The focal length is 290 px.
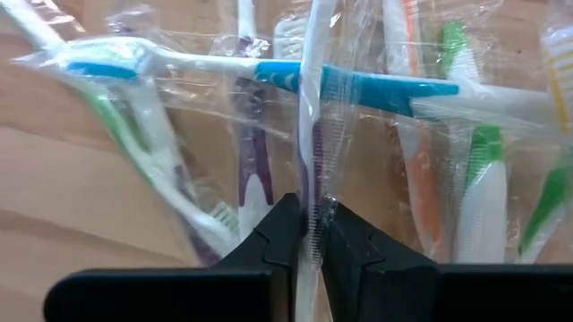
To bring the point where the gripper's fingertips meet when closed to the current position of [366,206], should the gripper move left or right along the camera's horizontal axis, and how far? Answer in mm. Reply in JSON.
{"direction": "right", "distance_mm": 22}

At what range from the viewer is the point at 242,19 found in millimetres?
114

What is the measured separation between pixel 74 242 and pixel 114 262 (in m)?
0.02

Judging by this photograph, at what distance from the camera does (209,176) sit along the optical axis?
12.8cm

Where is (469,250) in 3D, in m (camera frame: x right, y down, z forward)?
(0.069, 0.035, 0.108)

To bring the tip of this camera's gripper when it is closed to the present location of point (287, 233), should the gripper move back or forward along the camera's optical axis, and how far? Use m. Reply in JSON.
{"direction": "back", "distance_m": 0.037}

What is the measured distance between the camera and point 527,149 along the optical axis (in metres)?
0.11

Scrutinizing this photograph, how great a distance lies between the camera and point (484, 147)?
0.10m

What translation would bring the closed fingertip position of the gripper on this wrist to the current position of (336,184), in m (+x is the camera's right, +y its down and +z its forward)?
(0.010, -0.008, 0.006)

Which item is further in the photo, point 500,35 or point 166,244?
point 166,244

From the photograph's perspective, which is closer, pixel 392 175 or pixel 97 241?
pixel 392 175

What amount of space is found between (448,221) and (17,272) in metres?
0.21

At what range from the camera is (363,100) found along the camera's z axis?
0.11 metres

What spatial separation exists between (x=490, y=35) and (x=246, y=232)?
12.1 cm

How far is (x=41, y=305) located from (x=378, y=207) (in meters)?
0.18

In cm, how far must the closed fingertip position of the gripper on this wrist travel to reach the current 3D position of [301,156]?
2.0

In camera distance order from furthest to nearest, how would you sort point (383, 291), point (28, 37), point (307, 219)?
point (28, 37), point (307, 219), point (383, 291)

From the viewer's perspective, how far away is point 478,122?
103 mm

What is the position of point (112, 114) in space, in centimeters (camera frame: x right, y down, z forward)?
(-7.5, -1.9, 12.6)

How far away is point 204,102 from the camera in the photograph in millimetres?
123

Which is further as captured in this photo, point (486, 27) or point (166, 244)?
point (166, 244)

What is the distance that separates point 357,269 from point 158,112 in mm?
103

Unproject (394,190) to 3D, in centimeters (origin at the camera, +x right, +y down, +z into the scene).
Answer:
(4.3, 1.3, 11.4)

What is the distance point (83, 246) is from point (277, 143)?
112mm

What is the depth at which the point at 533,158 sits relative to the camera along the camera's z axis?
0.11 meters

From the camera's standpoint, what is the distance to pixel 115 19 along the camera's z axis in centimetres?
12.1

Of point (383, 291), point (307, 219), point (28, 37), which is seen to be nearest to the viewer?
point (383, 291)
